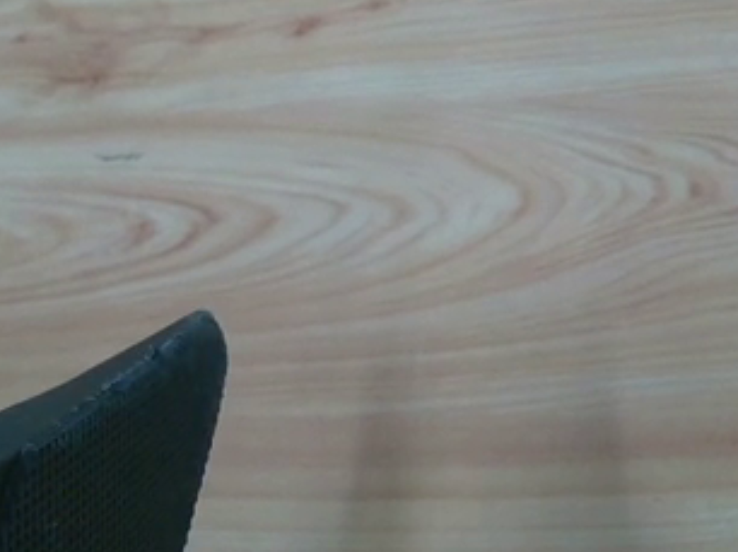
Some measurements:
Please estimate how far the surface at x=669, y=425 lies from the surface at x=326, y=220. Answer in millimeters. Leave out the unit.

103

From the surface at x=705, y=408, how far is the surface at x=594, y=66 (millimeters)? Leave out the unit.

101

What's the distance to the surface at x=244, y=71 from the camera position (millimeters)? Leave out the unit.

280

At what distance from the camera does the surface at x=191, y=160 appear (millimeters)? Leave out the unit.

271

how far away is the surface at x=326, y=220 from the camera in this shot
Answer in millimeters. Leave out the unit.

253

